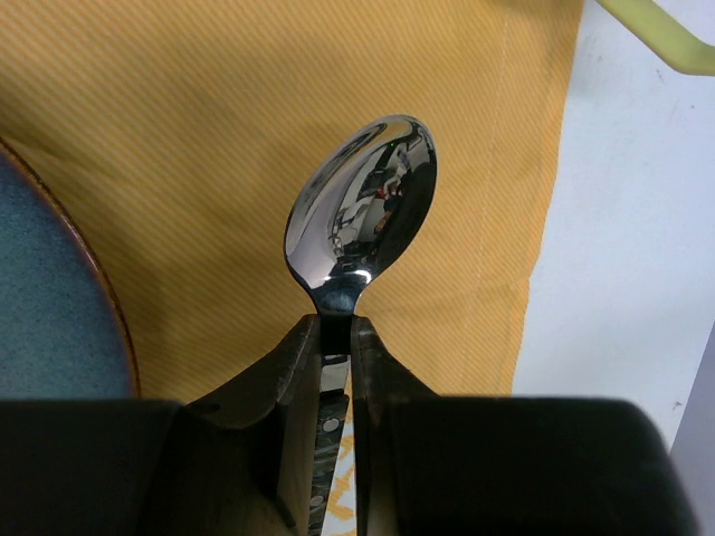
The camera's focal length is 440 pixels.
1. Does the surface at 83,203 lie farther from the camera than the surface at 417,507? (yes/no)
Yes
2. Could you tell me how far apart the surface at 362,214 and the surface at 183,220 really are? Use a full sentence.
The Euclidean distance from the surface at 362,214 to the surface at 183,220 measures 6 cm.
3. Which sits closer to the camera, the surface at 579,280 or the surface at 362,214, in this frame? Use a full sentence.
Of the surface at 579,280 and the surface at 362,214, the one in front from the camera's view is the surface at 362,214.
